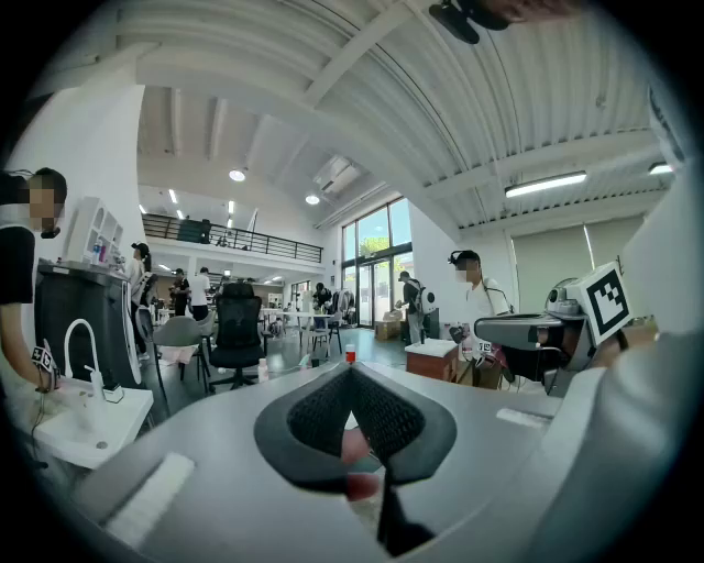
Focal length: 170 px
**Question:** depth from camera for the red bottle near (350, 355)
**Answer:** 95 cm

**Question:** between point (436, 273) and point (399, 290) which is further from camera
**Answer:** point (399, 290)

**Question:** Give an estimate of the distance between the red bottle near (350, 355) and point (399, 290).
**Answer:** 421 cm

